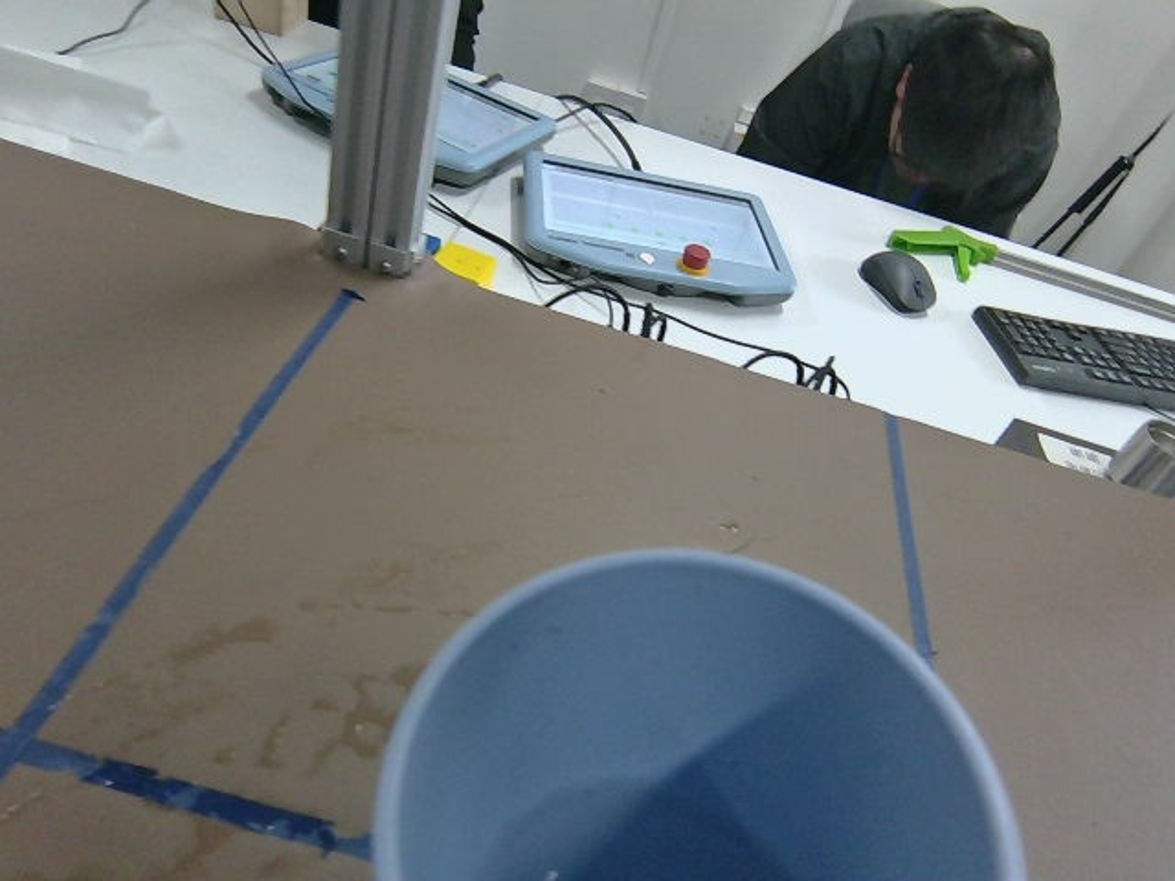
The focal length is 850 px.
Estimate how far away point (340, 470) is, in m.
0.464
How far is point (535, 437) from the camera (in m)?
0.524
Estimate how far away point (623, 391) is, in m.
0.579
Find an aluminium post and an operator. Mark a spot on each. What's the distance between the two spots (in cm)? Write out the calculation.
Aluminium post: pixel (386, 129), depth ≈ 53.1 cm
Operator: pixel (918, 101), depth ≈ 122.4 cm
Gap in the image plane ≈ 66.9 cm
Depth gap = 122.4 − 53.1 = 69.3 cm
Distance = √(gap in the image plane² + depth gap²) = √(66.9² + 69.3²) = 96.3 cm
